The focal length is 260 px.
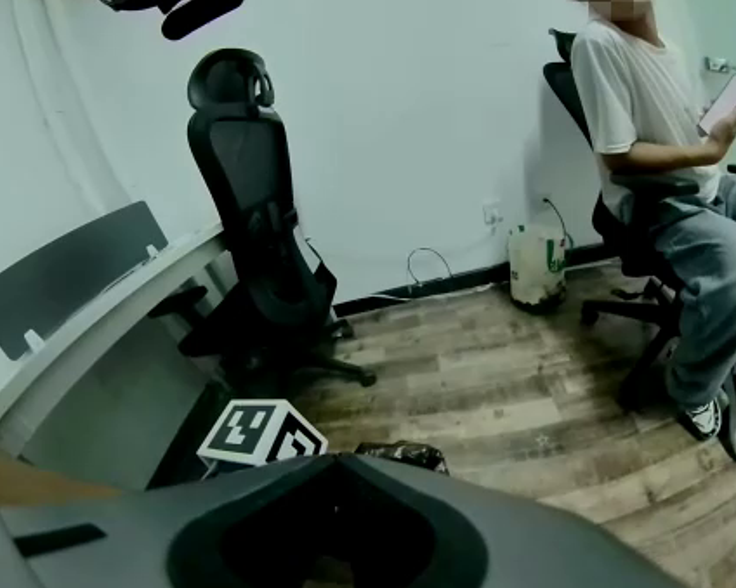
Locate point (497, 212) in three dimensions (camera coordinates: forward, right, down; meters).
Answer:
(1.179, 0.602, -0.387)

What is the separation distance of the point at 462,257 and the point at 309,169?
829 millimetres

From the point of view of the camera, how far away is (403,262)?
52.52 inches

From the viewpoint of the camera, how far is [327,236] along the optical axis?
1261 mm

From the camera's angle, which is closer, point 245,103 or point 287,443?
point 287,443

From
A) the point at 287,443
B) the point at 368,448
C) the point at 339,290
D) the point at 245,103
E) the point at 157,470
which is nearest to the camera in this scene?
the point at 287,443

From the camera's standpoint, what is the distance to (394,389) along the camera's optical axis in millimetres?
954

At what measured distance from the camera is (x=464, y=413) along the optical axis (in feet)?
2.564

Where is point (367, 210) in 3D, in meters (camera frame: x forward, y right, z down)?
(1.201, -0.001, -0.382)

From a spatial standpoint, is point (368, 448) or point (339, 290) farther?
point (339, 290)

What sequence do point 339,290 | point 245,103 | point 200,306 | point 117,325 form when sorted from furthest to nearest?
point 339,290, point 200,306, point 245,103, point 117,325

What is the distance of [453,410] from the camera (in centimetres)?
80.6

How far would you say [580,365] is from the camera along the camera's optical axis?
2.579 feet

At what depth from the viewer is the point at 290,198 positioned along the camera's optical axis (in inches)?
36.44

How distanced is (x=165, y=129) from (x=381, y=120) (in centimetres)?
95.9

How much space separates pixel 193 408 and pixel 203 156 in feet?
3.622

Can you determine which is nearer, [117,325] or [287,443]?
[287,443]

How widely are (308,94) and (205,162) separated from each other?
2.338ft

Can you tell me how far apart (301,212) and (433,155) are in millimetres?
631

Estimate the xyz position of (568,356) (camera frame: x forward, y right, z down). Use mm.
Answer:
(836, 738, 205)

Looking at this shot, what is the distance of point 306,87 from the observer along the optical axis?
93.2cm

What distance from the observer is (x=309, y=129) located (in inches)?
40.00

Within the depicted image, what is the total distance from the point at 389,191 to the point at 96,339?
1137 millimetres
